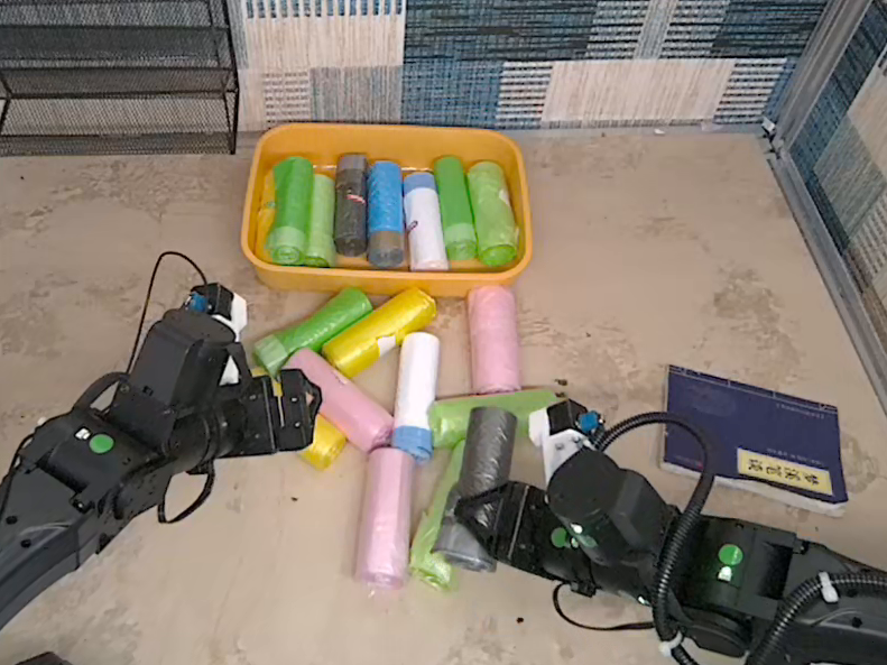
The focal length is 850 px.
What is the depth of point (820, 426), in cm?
93.8
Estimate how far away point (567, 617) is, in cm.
68.8
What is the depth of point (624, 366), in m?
1.000
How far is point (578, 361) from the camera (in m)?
1.000
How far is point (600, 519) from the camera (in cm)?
59.2
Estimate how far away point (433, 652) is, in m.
0.808
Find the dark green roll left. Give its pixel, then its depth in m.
(293, 191), 1.075 m
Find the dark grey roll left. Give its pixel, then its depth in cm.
(352, 173), 113.1 cm
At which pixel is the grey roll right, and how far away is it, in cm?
(489, 454), 81.3 cm
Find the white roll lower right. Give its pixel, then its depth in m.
(421, 206), 1.091 m
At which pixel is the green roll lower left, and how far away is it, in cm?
(324, 212), 108.7 cm
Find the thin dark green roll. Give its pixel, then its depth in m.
(453, 185), 1.131 m
